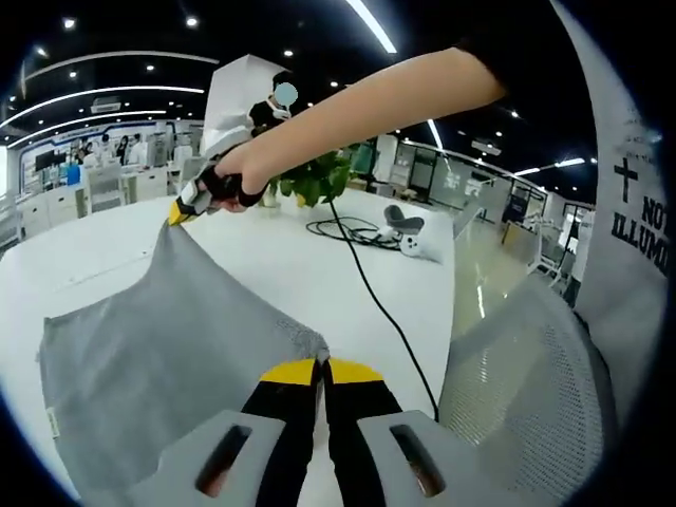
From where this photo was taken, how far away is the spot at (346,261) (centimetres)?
52.6 centimetres, roughly.
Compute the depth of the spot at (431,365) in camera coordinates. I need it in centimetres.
It's roughly 26.2 centimetres from the lens.
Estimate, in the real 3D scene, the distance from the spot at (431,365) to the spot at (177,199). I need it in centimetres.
I get 42.9 centimetres.
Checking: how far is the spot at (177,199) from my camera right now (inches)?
Close to 10.3 inches.
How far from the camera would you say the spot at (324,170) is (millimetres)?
About 674 millimetres from the camera.
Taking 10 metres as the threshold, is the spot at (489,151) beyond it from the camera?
No
